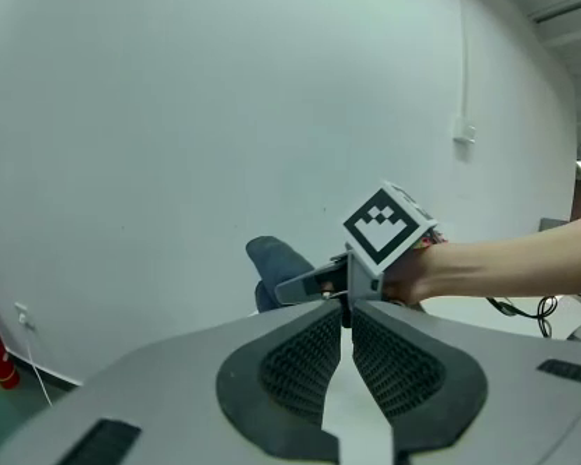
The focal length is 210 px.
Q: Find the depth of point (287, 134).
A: It's 54.3 cm away.
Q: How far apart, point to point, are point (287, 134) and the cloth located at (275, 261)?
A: 39.4 cm
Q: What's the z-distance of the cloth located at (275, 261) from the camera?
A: It's 29.2 cm away.
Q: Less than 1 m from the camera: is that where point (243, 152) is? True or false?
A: True
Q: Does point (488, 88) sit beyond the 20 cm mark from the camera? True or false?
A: True
